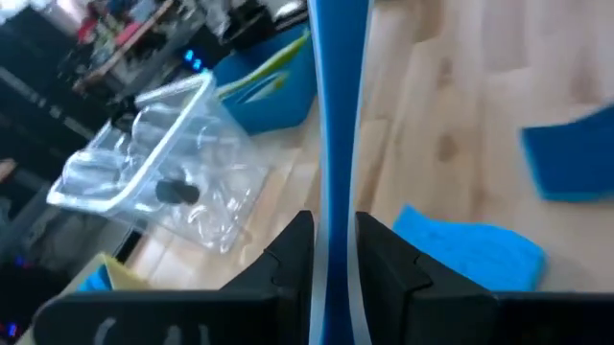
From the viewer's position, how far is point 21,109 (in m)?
2.924

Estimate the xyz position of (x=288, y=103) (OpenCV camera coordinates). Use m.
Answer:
(-0.030, -0.101, 0.441)

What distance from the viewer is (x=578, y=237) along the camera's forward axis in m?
0.206

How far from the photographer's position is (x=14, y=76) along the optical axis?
2.878 metres

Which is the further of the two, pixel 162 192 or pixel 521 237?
pixel 162 192

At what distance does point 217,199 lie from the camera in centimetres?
37.7

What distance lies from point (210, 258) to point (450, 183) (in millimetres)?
295

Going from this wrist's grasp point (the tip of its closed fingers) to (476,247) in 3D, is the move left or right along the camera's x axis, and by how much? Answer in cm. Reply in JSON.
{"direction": "right", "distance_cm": 10.9}

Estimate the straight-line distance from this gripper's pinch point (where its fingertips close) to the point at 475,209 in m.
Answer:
0.192

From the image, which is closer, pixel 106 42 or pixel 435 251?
pixel 435 251

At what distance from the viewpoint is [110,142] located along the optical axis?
45.7 centimetres

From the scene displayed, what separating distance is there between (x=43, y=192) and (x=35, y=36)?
5.296 ft

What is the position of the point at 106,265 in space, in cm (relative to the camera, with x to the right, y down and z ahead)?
(-25.9, 11.6, 39.2)

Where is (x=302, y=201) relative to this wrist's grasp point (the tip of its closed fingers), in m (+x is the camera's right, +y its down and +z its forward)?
(-0.018, 0.013, 0.259)

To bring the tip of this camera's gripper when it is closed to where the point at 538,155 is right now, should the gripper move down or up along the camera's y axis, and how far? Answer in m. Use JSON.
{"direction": "up", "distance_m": 0.034}

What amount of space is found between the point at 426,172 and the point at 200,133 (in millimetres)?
243

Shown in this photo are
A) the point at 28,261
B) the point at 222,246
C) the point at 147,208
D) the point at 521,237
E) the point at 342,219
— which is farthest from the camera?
the point at 28,261

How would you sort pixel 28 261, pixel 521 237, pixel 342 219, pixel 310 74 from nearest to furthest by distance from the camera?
1. pixel 342 219
2. pixel 521 237
3. pixel 310 74
4. pixel 28 261

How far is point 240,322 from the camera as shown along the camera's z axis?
35 mm

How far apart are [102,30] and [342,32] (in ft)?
12.882

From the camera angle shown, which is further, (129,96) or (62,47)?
(62,47)

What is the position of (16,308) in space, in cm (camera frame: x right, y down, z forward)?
(-196.6, 89.6, 207.4)

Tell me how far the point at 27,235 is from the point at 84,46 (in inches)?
73.24

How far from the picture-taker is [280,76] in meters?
0.506

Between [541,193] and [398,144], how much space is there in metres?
0.146

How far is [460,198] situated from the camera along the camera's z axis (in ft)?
0.874

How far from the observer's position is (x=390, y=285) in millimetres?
67
